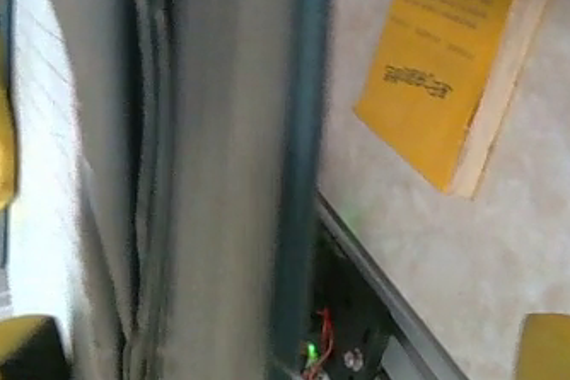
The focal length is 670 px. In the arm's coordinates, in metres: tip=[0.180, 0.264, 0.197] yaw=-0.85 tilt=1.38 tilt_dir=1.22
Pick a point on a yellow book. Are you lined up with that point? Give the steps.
Yellow book: at (466, 2)
Spot straight below the gripper: right of the picture
Offset right in the picture ≈ -0.132 m
Offset up in the picture ≈ 0.228 m
Picture right, in the arm's axes = (cos(yaw), sin(yaw)) = (cos(-0.85), sin(-0.85)) = (0.660, -0.751)
Picture up, in the arm's axes = (-sin(yaw), cos(yaw)) = (0.751, 0.660)
Move = offset right × picture right + offset up × picture up = -0.132 × (0.660, -0.751) + 0.228 × (0.751, 0.660) = (0.084, 0.250) m
Goal = tip + move = (0.180, 0.264) + (0.084, 0.250) = (0.264, 0.514) m
Distance to move = √(0.084² + 0.250²) = 0.264 m
Lined up (within 0.02 m)? 0.264 ≥ 0.02, so no
